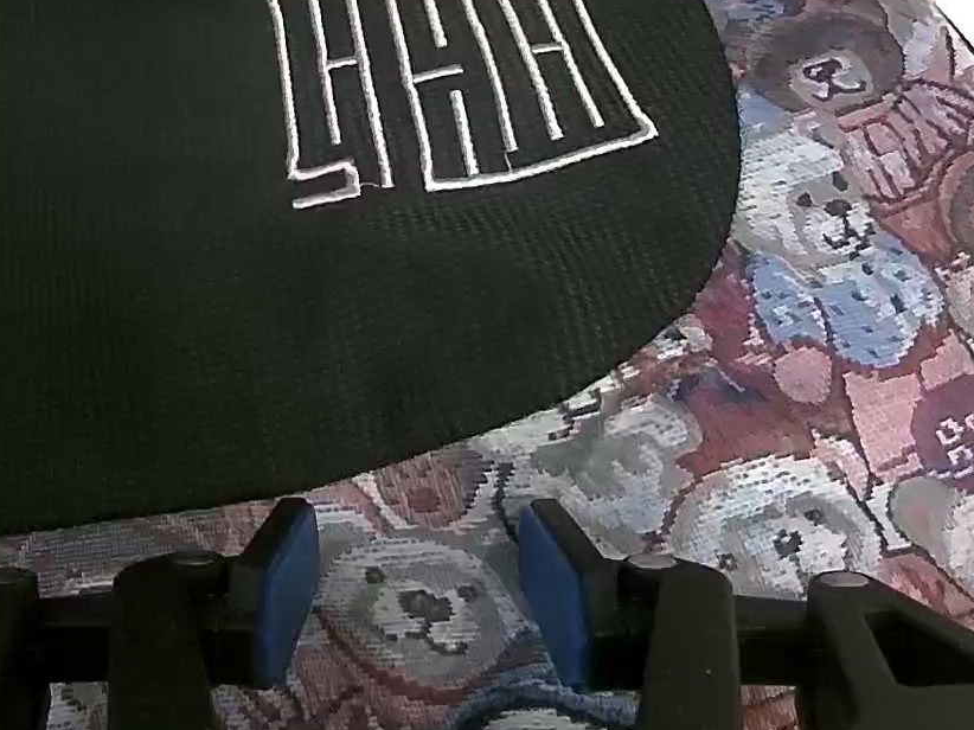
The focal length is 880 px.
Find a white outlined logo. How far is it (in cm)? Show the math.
Position in the image: (525, 96)
Endpoints: (282, 92), (607, 52)
Apparent span = sqrt((607 - 282)**2 + (92 - 52)**2) = 327 px
Physical span ~ 7.8 cm
Distance from the camera = focal length * physical span / apparent span = 880 * 7.8 / 327 = 21.0 cm
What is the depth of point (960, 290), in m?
0.163
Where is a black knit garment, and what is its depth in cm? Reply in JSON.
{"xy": [236, 101], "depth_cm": 20.2}
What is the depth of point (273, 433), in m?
0.163
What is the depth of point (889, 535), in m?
0.144
